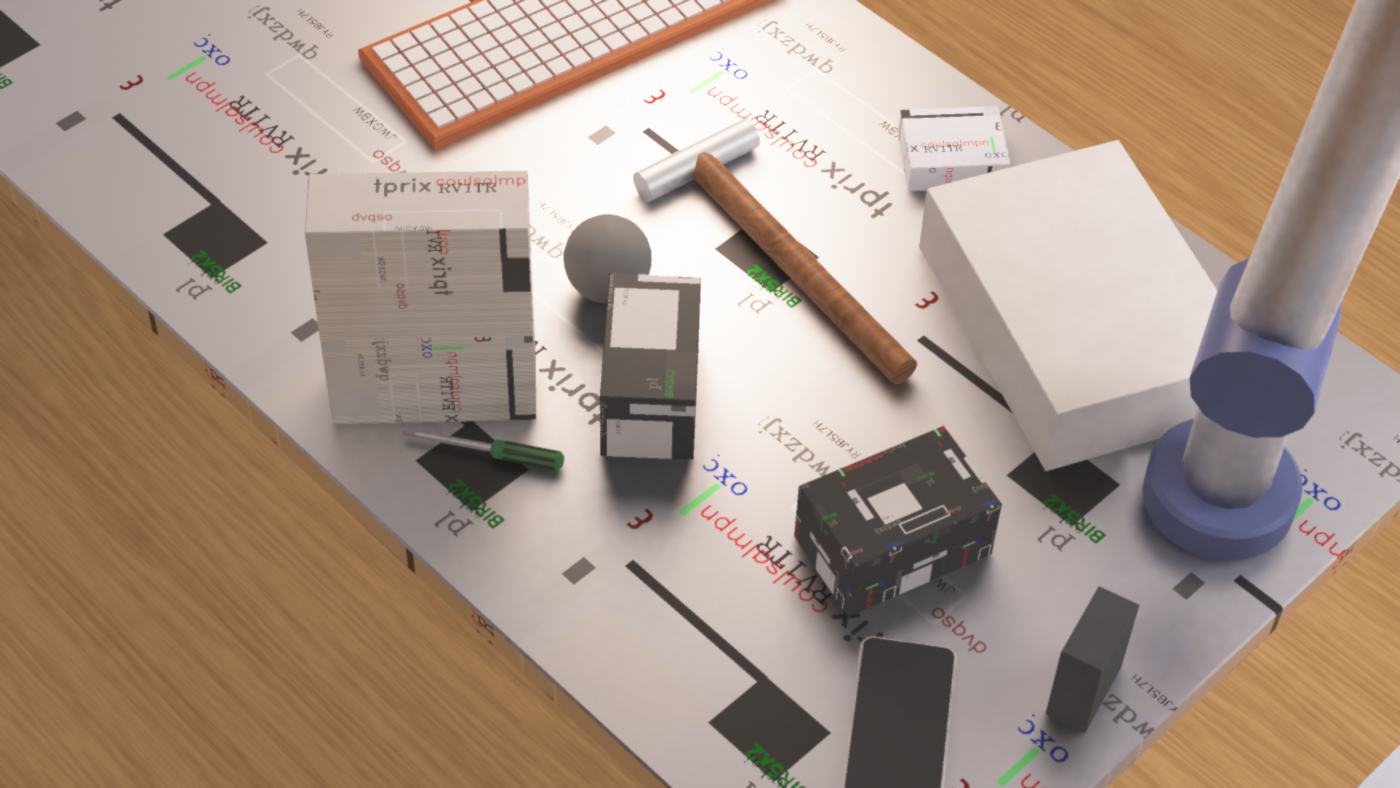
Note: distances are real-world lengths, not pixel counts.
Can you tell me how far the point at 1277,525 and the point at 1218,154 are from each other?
4.648 feet

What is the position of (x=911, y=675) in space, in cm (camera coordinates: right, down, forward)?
(14.8, 19.7, 173.5)

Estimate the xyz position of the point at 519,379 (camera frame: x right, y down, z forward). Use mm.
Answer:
(-134, -11, 1841)

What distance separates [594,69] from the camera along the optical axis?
2102mm

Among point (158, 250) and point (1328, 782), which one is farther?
point (1328, 782)

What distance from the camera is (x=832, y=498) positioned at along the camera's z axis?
1.762 meters

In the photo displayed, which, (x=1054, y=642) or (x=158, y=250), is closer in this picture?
(x=1054, y=642)

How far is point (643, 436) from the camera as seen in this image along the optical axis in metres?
1.839

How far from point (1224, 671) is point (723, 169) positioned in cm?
57.5

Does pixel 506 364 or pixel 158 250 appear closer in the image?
pixel 506 364

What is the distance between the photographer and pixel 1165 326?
186.3cm

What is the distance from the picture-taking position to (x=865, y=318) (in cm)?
191.8

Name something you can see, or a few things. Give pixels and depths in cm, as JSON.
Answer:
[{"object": "ball", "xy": [604, 253], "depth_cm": 190.3}]

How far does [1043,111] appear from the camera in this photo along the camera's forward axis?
317.4cm

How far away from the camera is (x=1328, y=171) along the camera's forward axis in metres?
1.531

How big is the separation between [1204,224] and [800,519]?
1.412m

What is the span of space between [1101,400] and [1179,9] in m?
1.610

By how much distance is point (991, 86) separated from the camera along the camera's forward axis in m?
3.201
